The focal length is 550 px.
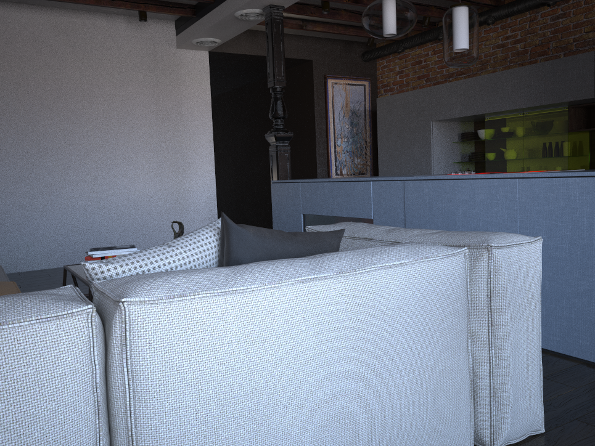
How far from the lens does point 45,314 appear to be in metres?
1.03

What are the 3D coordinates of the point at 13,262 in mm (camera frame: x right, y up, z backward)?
(-2930, -403, -5617)

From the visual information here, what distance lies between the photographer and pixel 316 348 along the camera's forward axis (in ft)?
4.26

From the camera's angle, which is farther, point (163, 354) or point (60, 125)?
point (60, 125)

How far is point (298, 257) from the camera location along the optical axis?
5.40 feet

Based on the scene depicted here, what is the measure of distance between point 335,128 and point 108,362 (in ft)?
22.0

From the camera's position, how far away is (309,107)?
24.8 feet

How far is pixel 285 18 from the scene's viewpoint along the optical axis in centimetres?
638

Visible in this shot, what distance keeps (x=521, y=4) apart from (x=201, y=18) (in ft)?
10.8

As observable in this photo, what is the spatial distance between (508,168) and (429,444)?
478cm

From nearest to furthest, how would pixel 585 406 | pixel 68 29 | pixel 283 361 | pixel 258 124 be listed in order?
pixel 283 361, pixel 585 406, pixel 68 29, pixel 258 124

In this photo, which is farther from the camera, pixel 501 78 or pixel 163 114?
pixel 163 114

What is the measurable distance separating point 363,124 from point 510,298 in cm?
638

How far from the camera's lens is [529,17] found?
5822mm

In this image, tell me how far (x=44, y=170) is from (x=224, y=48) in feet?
8.42

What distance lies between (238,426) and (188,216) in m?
5.55

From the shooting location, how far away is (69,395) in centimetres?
103

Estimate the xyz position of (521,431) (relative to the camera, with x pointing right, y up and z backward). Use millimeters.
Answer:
(711, -661, -1737)

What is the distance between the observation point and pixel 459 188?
9.67 feet

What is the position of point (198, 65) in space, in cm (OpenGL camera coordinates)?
(-119, 189, -654)

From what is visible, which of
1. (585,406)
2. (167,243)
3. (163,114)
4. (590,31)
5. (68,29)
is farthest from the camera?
(163,114)

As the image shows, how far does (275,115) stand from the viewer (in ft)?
16.2
